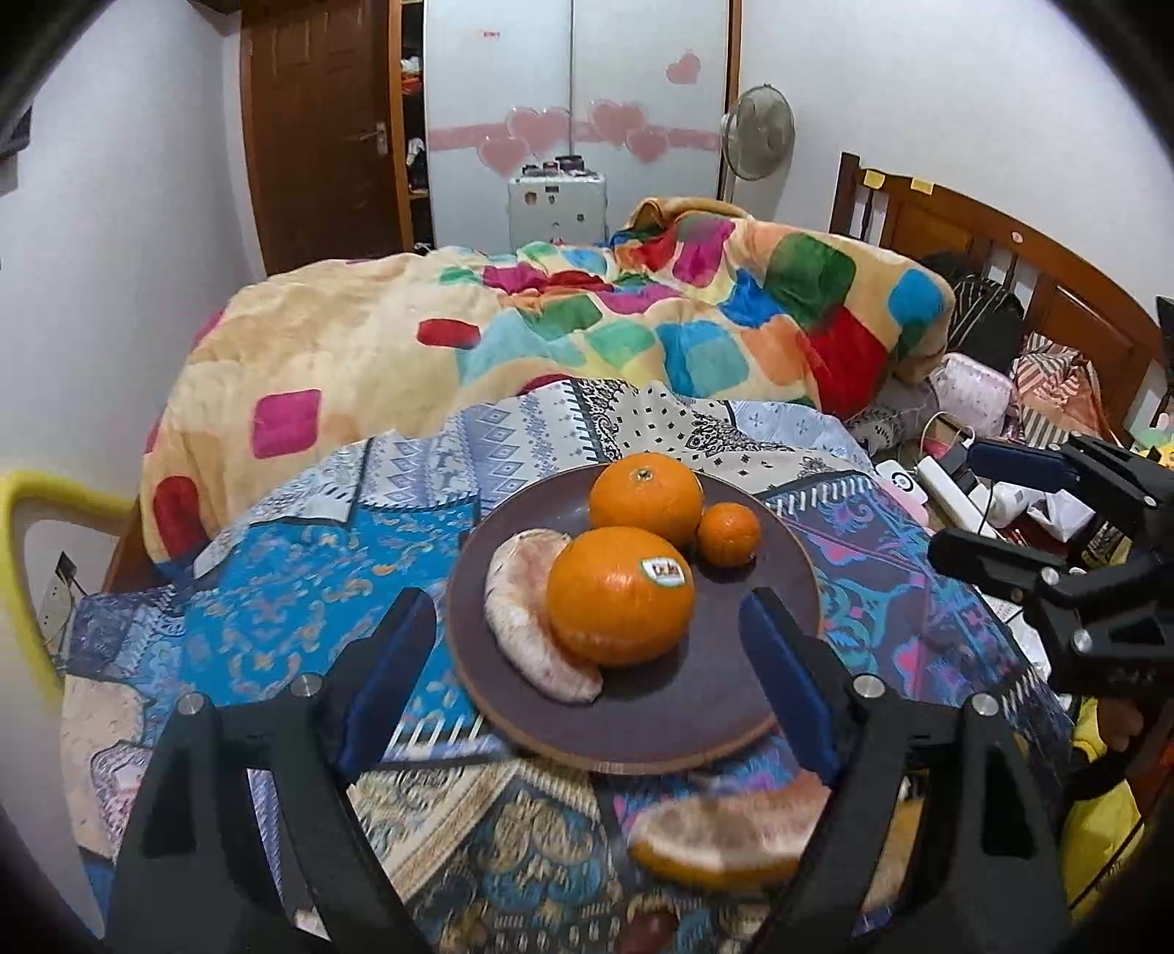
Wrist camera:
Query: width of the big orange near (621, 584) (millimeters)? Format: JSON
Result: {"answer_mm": 62}
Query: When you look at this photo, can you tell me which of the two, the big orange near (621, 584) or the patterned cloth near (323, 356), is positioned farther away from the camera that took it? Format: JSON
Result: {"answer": "patterned cloth"}
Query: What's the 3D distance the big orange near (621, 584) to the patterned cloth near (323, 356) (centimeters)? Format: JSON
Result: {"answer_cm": 49.9}
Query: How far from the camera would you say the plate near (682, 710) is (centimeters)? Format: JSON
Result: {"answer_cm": 17.9}
